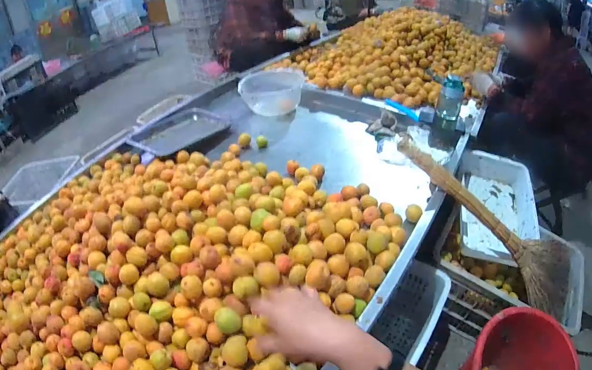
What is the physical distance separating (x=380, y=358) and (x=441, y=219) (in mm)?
725

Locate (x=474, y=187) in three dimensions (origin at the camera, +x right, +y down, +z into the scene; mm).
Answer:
(608, -12, 1001)

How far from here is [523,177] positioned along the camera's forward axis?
36.14 inches

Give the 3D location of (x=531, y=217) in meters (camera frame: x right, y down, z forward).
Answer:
(0.743, 0.067, 0.827)

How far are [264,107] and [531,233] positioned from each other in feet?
3.212

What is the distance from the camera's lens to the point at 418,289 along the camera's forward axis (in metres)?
0.847

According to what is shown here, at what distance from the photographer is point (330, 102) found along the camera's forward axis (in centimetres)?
119.9

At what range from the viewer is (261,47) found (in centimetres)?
174.0

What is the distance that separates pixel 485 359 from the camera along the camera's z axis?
125.2cm

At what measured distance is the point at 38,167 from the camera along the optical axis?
1519 mm

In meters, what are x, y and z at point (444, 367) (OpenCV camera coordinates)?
(0.485, 0.542, 0.835)

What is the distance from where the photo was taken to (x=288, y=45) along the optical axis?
1.770 metres

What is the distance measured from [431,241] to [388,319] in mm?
317

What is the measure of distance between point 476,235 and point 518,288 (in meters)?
0.216

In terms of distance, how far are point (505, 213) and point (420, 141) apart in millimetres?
379

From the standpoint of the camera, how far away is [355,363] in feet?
1.007

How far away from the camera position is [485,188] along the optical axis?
3.242 feet
